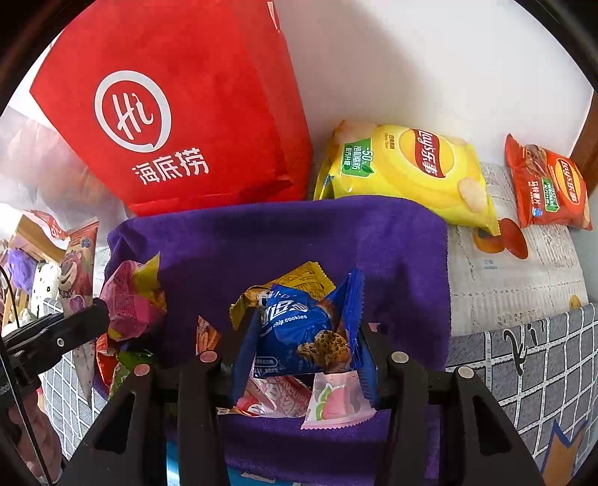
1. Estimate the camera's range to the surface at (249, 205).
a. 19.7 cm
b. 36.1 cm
a
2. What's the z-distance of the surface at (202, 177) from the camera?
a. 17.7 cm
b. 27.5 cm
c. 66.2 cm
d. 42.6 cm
a
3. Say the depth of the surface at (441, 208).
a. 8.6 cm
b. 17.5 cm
b
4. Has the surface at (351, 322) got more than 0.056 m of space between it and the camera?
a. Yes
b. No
a
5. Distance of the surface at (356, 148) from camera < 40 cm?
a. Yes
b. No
a
